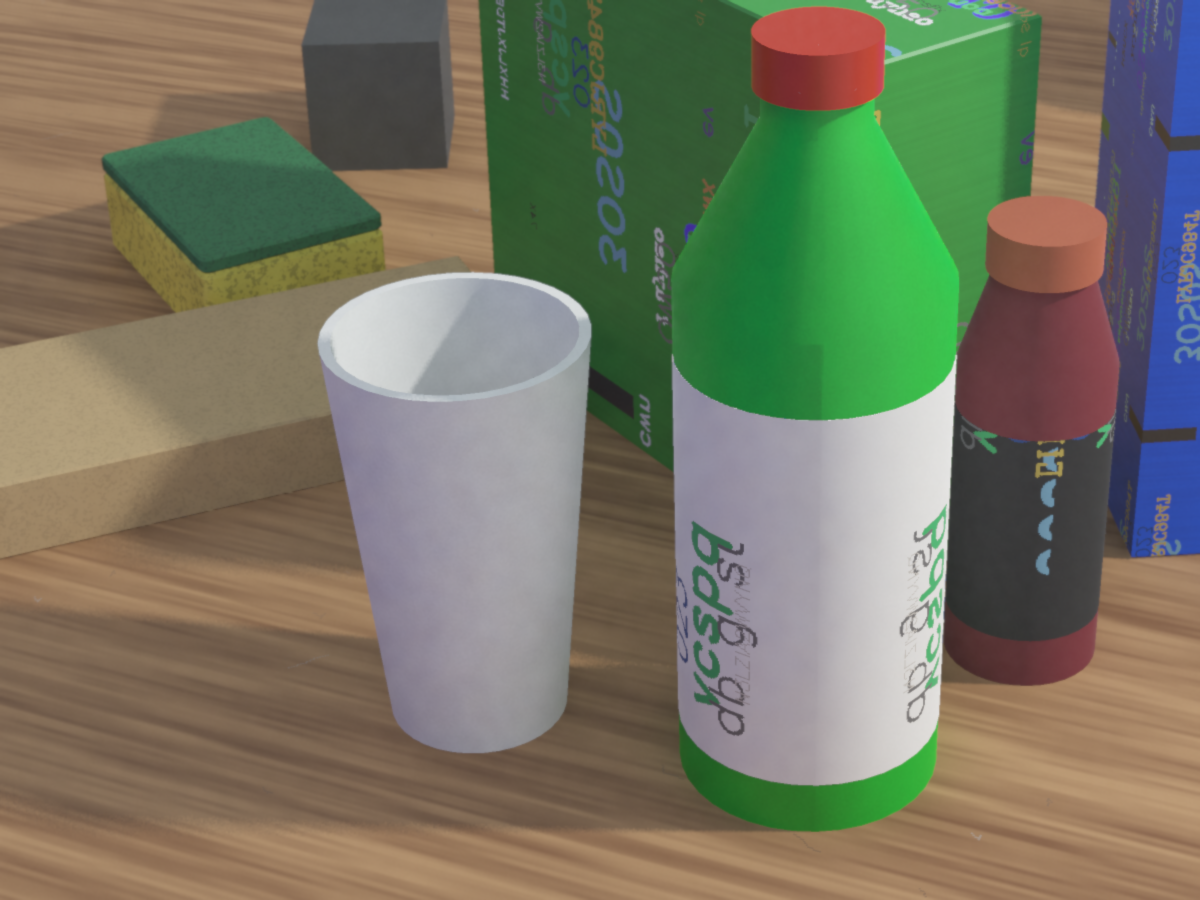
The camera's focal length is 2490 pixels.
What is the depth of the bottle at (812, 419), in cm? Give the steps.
Real span ~ 6.6 cm
Edges: (673, 419), (952, 419)
Span in pixels = 952 - 673 = 279 px
Depth = focal length * real span / span in pixels = 2490 * 6.6 / 279 = 58.9 cm
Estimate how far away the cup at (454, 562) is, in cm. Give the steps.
Real span ~ 12.7 cm
Edges: (454, 273), (454, 751)
Span in pixels = 751 - 273 = 478 px
Depth = focal length * real span / span in pixels = 2490 * 12.7 / 478 = 66.2 cm
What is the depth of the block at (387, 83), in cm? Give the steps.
Real span ~ 5.8 cm
Edges: (305, 86), (452, 82)
Span in pixels = sqrt((452 - 305)**2 + (86 - 82)**2) = 147 px
Depth = focal length * real span / span in pixels = 2490 * 5.8 / 147 = 98.2 cm
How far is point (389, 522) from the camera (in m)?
0.625
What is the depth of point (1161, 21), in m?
0.668
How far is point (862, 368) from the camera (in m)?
0.565
